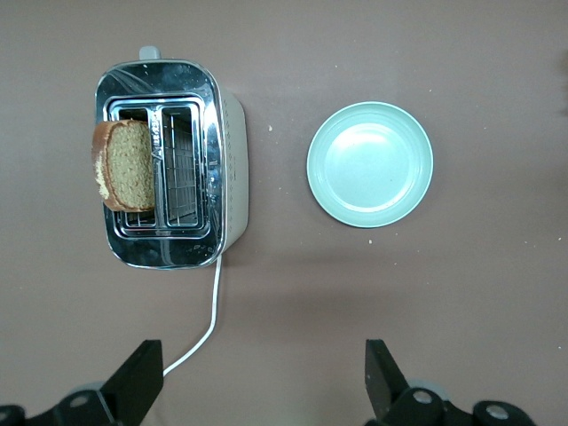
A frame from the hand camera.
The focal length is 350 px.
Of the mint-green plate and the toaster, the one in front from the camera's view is the toaster.
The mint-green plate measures 19.8 cm across.
